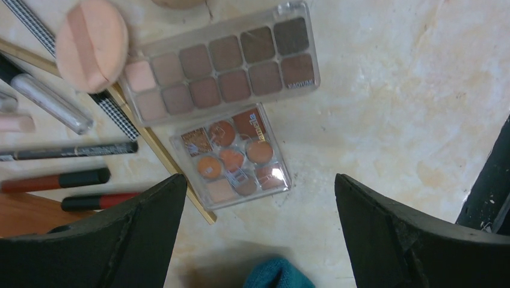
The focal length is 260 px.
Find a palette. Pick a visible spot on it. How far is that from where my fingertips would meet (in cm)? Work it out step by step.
Where the fingertips would meet: at (259, 177), depth ~ 14.9 cm
Palette: at (238, 63), depth ~ 16.8 cm
Forward = object depth - fingertip depth = 16.8 - 14.9 = 1.9 cm
Right of the fingertips ~ -1.3 cm
Down from the fingertips ~ -7.2 cm
Total distance = sqrt(forward**2 + right**2 + down**2) = sqrt(1.9**2 + (-1.3)**2 + (-7.2)**2) = 7.6 cm
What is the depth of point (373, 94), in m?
0.165
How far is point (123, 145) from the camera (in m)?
0.196
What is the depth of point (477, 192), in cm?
17.7
